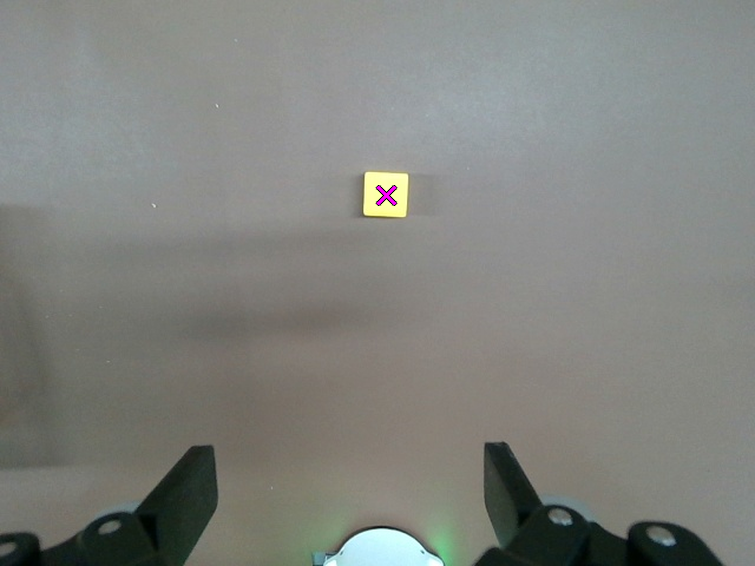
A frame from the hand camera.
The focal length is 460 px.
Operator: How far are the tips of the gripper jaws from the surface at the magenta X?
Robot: approx. 39.8 cm
